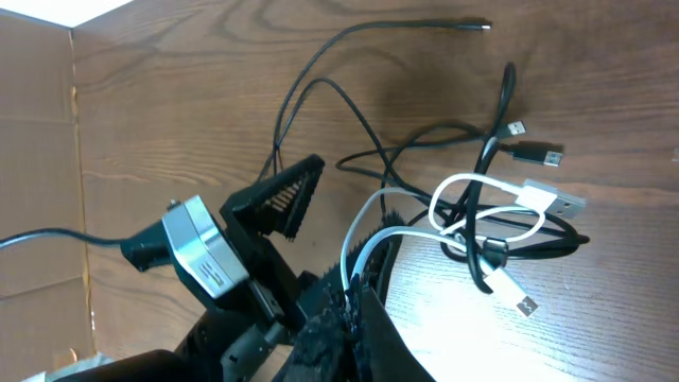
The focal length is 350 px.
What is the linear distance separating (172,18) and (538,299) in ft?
2.278

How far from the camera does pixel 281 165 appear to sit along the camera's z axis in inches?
19.71

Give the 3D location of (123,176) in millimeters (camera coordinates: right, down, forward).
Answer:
(-457, -27, 735)

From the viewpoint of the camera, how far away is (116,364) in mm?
186

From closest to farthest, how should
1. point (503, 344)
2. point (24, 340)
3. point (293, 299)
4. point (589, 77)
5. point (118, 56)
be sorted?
point (293, 299), point (589, 77), point (503, 344), point (118, 56), point (24, 340)

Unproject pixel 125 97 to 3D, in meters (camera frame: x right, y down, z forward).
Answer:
(-0.435, -0.191, 0.706)

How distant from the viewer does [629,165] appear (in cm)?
29.5

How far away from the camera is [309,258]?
488 millimetres

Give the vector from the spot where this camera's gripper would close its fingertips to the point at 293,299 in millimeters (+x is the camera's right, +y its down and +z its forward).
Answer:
(-29, 39, 136)

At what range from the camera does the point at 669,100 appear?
279mm

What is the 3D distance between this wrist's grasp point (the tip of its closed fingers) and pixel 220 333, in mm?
164

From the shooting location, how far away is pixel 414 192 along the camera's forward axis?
398mm

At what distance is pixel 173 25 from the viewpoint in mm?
605

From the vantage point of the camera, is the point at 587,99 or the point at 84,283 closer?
the point at 587,99

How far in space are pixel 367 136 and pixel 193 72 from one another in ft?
1.155

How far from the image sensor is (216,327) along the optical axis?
228 mm

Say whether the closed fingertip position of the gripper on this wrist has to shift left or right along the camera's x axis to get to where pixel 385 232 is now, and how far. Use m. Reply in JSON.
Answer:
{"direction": "right", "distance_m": 0.030}

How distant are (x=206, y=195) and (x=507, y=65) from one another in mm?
490

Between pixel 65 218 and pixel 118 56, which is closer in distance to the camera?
pixel 118 56

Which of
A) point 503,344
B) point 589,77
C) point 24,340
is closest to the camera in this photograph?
point 589,77

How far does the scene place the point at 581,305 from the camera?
1.056 feet

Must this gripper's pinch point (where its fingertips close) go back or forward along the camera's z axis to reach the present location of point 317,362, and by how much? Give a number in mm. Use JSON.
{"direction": "back", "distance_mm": 37}

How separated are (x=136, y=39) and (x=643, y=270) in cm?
83.8

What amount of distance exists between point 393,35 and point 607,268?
1.050 feet

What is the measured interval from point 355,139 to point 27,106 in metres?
0.787

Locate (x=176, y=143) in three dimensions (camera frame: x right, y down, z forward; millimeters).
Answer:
(-292, -83, 628)
